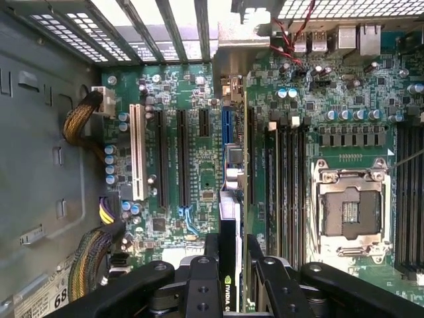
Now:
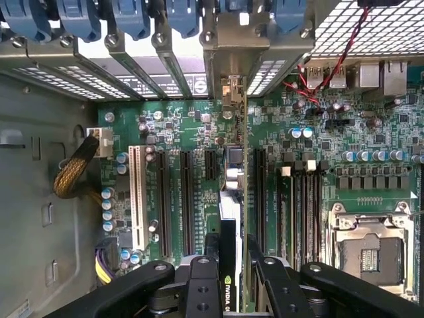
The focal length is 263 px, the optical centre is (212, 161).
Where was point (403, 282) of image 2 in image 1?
[380, 232]
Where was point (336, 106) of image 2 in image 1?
[318, 69]
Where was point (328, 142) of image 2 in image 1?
[312, 103]
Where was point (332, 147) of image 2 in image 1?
[316, 108]
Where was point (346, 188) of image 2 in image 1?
[328, 145]
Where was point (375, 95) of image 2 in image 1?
[355, 59]
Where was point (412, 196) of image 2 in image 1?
[389, 153]
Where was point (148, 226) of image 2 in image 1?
[147, 180]
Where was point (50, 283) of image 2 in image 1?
[60, 218]
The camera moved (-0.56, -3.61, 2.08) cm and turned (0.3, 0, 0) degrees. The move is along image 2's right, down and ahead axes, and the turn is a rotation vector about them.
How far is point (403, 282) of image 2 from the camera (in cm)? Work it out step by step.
In image 1: (380, 232)
Lens distortion: small
With the camera's turn undone = (380, 232) rotated by (-0.3, 0, 0) degrees = (380, 233)
Parallax in y = 233 − 282 = -49 px
Pixels from centre = 233 − 161 = 72 px
Depth = (focal length × move down − pixels from centre × move ahead) ÷ parallax = (263 × (-3.61) − 72 × 2.08) ÷ (-49) = (-949.43 − 149.76) ÷ (-49) = -1099.19 ÷ (-49) = 22.4 cm
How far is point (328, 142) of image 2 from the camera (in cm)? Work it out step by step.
In image 1: (312, 103)
Lens distortion: small
With the camera's turn undone = (312, 103) rotated by (-0.3, 0, 0) degrees = (312, 104)
Parallax in y = 104 − 142 = -38 px
Pixels from centre = 104 − 161 = -57 px
Depth = (focal length × move down − pixels from centre × move ahead) ÷ parallax = (263 × (-3.61) − (-57) × 2.08) ÷ (-38) = (-949.43 − (-118.56)) ÷ (-38) = -830.87 ÷ (-38) = 21.9 cm
